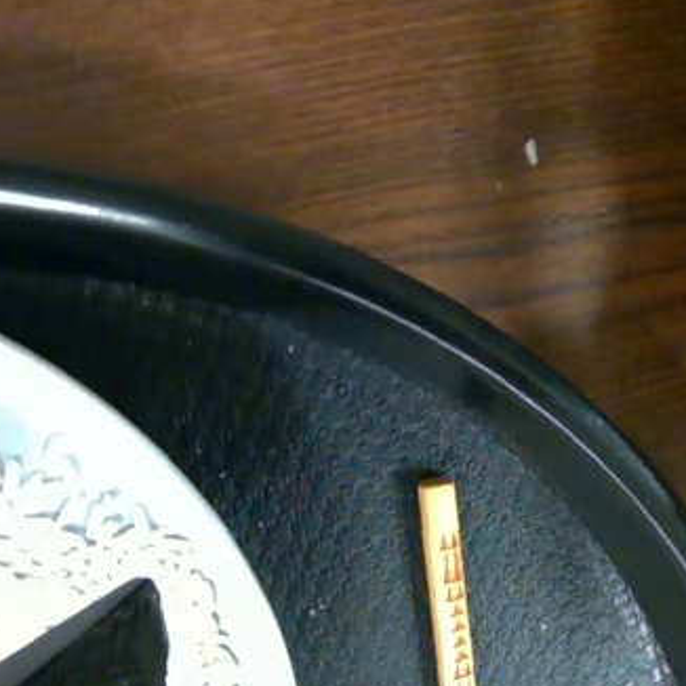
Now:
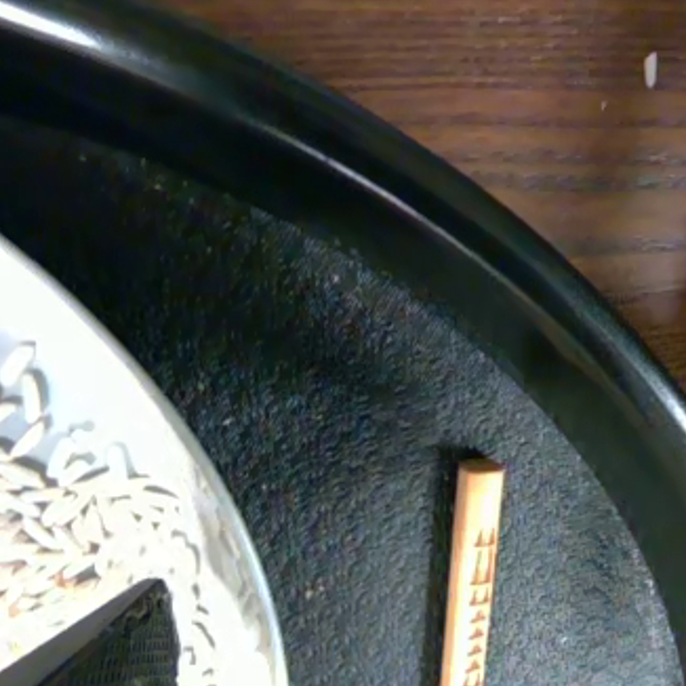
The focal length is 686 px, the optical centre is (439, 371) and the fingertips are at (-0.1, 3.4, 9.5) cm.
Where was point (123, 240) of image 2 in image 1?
[123, 346]
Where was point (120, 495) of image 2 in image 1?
[146, 545]
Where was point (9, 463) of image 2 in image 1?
[57, 531]
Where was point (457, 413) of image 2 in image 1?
[409, 442]
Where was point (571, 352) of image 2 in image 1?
[496, 380]
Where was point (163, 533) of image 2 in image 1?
[183, 572]
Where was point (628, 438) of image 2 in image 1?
[563, 449]
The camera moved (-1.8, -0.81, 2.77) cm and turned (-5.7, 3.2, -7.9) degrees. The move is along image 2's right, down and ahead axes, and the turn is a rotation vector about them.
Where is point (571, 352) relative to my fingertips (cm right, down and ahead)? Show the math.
In image 1: (496, 380)
Lens distortion: small
Without the rotation = (496, 380) rotated by (5.7, -3.2, 7.9) degrees = (461, 317)
Parallax in x = 461 − 571 = -110 px
Pixels from centre = 461 − 439 = 22 px
Depth = (focal length × move right − pixels from centre × move ahead) / parallax = (686 × (-1.8) − 22 × 2.77) / (-110) = (-1234.8 − 60.94) / (-110) = -1295.74 / (-110) = 11.8 cm
Right of the camera = (x − centre x) × depth / focal length = (571 − 439) × 11.8 / 686 = 2.3 cm
Down from the camera = (y − centre y) × depth / focal length = (352 − 371) × 11.8 / 686 = -0.3 cm
From the fingertips = (right, down, depth) − fingertips = (2.3, -0.3, 11.8) − (-0.1, 3.4, 9.5) = (2.4, -3.7, 2.3) cm
Between the fingers? no
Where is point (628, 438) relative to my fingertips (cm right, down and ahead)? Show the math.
In image 1: (563, 449)
Lens distortion: small
Without the rotation = (563, 449) rotated by (5.7, -3.2, 7.9) degrees = (516, 394)
Parallax in x = 516 − 628 = -112 px
Pixels from centre = 516 − 439 = 77 px
Depth = (focal length × move right − pixels from centre × move ahead) / parallax = (686 × (-1.8) − 77 × 2.77) / (-112) = (-1234.8 − 213.29) / (-112) = -1448.09 / (-112) = 12.9 cm
Right of the camera = (x − centre x) × depth / focal length = (628 − 439) × 12.9 / 686 = 3.6 cm
Down from the camera = (y − centre y) × depth / focal length = (438 − 371) × 12.9 / 686 = 1.3 cm
From the fingertips = (right, down, depth) − fingertips = (3.6, 1.3, 12.9) − (-0.1, 3.4, 9.5) = (3.7, -2.1, 3.4) cm
Between the fingers? no
